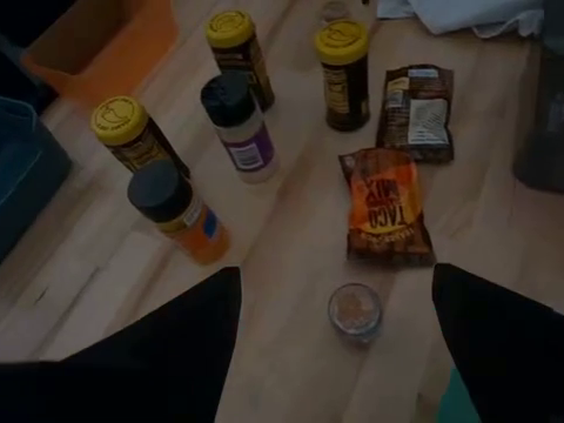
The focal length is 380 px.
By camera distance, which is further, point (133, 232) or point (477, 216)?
point (133, 232)

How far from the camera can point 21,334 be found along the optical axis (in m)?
0.387

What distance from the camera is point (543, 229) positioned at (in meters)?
0.325

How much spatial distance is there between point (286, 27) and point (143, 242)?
0.354m

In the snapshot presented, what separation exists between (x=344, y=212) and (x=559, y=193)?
7.88 inches

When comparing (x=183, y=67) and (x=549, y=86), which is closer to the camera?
(x=549, y=86)

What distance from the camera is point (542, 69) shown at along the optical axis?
0.405 meters

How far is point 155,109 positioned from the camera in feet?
1.670

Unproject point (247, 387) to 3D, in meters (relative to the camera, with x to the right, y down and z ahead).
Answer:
(-0.029, 0.147, 0.317)

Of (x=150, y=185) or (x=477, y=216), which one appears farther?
(x=477, y=216)

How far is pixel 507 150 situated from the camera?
1.215ft

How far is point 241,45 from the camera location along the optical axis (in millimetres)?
385

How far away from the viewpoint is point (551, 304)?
0.296 meters

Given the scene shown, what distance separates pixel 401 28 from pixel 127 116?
36.0 cm

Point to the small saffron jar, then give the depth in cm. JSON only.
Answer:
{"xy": [355, 311], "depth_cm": 27.1}

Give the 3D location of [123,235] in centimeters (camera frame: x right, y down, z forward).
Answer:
(-17.1, 2.6, 42.1)

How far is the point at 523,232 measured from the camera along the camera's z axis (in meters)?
0.328

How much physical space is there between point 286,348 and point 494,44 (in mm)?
422
